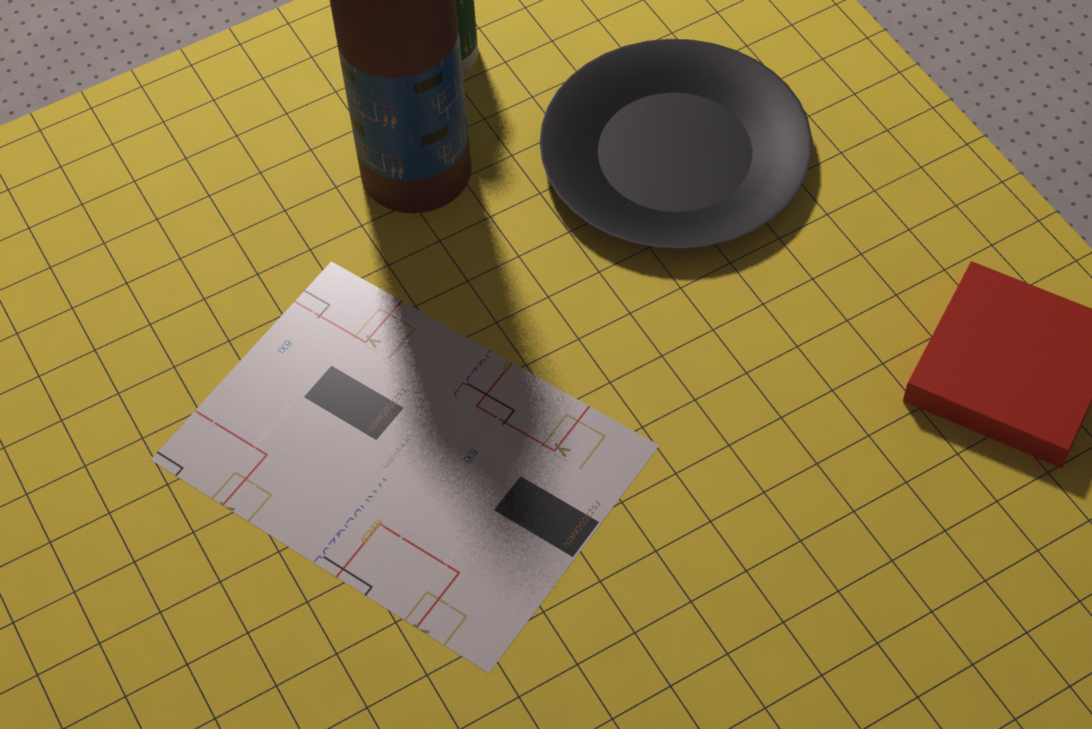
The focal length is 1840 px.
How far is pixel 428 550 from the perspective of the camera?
1.27m

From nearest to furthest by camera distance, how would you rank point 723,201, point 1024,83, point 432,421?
1. point 432,421
2. point 723,201
3. point 1024,83

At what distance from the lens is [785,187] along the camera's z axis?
4.648ft

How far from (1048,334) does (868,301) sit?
13.2 centimetres

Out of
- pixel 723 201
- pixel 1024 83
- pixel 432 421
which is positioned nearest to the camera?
pixel 432 421

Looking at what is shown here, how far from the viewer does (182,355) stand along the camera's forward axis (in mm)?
1366

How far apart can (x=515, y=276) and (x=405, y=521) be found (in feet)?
0.73

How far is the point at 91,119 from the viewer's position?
1495mm

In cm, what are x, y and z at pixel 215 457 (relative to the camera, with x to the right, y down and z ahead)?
(-23.6, 6.6, 131.7)

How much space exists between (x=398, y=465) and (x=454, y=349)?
4.14 inches

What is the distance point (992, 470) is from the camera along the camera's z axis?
1293 millimetres

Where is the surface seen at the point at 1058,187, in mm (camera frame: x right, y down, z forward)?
(648, -224, 2331)

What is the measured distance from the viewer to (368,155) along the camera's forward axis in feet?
4.57

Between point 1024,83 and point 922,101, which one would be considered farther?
point 1024,83

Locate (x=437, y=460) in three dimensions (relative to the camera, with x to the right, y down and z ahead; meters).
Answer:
(-0.077, 0.068, 1.310)

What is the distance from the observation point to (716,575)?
1254mm

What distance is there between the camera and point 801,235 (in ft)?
4.63

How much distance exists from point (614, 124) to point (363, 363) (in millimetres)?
292

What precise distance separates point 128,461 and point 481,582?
0.898ft

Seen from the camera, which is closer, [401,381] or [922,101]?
[401,381]

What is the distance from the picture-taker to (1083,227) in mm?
2295

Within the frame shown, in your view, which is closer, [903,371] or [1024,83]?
[903,371]

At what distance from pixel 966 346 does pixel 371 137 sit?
461mm
